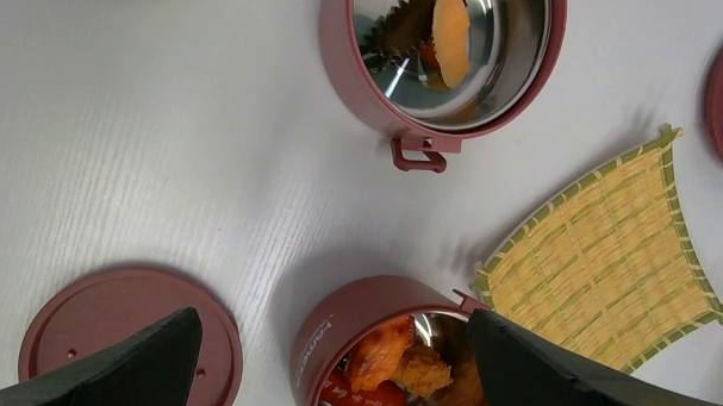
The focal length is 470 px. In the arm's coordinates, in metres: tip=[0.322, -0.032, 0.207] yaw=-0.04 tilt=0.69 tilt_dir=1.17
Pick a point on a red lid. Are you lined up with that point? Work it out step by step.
Red lid: at (107, 306)
Where the gripper would land if lowered straight down: (263, 227)
Offset right in the image ≈ -0.107 m
Offset up in the image ≈ -0.050 m
Image right, in the arm's axes = (cos(yaw), sin(yaw)) = (cos(-0.04), sin(-0.04)) = (0.999, -0.040)
Image up, in the arm's axes = (-sin(yaw), cos(yaw)) = (0.040, 0.999)
Move = offset right * image right + offset up * image up = -0.107 * (0.999, -0.040) + (-0.050) * (0.040, 0.999) = (-0.109, -0.046) m
Goal = tip + move = (0.322, -0.032) + (-0.109, -0.046) = (0.213, -0.078) m
Distance to move = sqrt((-0.109)^2 + (-0.046)^2) = 0.118 m
Lined up (within 0.02 m)? 0.118 >= 0.02, so no
